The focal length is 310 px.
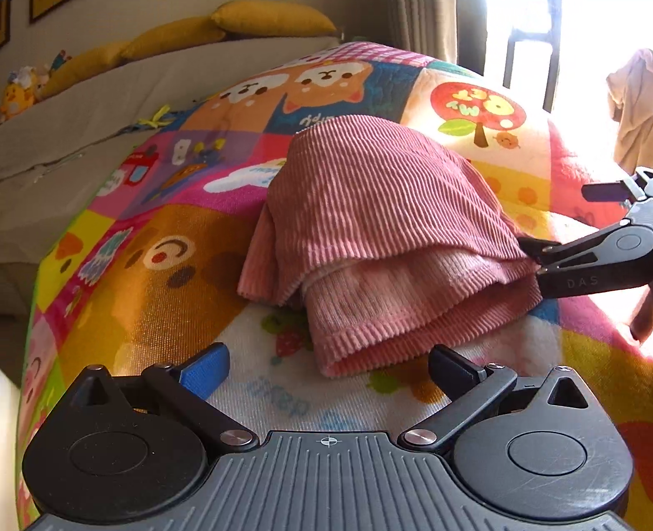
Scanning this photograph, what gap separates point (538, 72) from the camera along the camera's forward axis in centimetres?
193.8

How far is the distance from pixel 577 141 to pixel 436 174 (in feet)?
0.971

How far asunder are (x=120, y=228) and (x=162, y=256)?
0.235 m

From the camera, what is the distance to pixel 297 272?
0.532 feet

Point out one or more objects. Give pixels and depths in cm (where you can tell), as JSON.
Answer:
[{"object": "pink ribbed garment", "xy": [380, 245], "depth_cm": 15.9}, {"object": "colourful cartoon-print mat", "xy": [139, 287], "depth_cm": 19.9}, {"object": "beige cloth", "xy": [636, 107]}, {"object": "grey sofa", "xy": [97, 104], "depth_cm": 85.8}]

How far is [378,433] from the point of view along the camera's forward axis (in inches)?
2.48

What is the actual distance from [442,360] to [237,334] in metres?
0.110

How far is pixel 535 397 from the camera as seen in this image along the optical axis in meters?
0.068

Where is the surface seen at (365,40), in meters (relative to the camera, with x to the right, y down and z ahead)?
(0.136, -0.803, 0.901)

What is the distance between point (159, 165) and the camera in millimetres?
473

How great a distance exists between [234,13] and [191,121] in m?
0.616

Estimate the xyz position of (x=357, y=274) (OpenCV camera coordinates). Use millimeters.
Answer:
(16, 4, 157)

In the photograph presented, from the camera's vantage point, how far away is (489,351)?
0.159 m

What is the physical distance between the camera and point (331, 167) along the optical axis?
198 mm

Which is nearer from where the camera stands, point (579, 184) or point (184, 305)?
point (184, 305)

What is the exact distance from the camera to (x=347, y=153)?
204 mm

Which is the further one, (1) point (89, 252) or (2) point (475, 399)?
(1) point (89, 252)

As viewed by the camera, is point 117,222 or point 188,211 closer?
point 188,211
